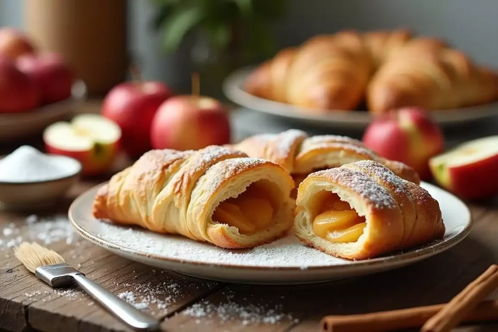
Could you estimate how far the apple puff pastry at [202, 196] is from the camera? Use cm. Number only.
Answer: 72.8
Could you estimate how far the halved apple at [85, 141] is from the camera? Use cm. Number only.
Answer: 96.9
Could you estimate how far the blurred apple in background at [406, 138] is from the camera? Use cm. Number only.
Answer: 93.3
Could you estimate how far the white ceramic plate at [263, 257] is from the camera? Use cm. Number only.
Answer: 70.6
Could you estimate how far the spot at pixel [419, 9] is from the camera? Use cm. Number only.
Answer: 131.0
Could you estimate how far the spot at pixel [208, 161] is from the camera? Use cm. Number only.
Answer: 75.2
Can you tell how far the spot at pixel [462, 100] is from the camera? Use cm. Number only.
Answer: 108.8
